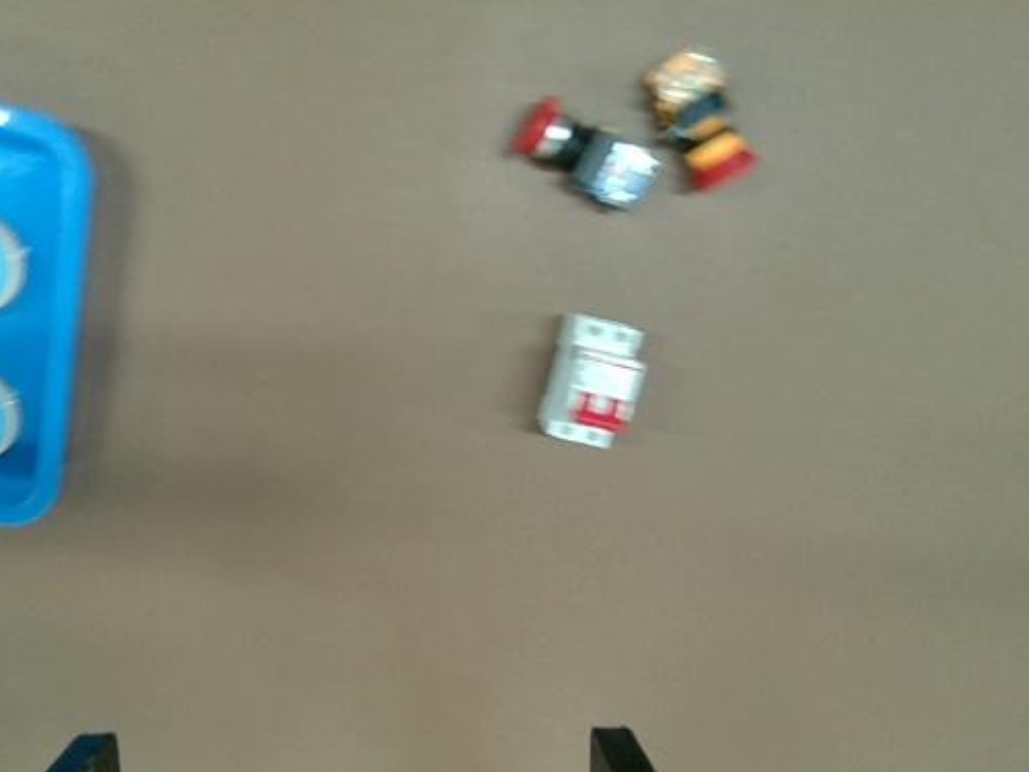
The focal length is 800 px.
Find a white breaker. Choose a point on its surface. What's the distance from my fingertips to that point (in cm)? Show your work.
Where the fingertips would meet: pixel (355, 744), depth ≈ 16.4 cm
White breaker: pixel (597, 373), depth ≈ 47.2 cm
Forward = object depth - fingertip depth = 47.2 - 16.4 = 30.8 cm
Right of the fingertips ≈ 12.3 cm
Down from the fingertips ≈ -10.7 cm
Straight-line distance = √(forward² + right² + down²) = √(30.8² + 12.3² + (-10.7)²) = 34.8 cm
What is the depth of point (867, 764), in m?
0.623
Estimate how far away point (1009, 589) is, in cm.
58.2
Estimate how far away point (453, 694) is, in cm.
60.5
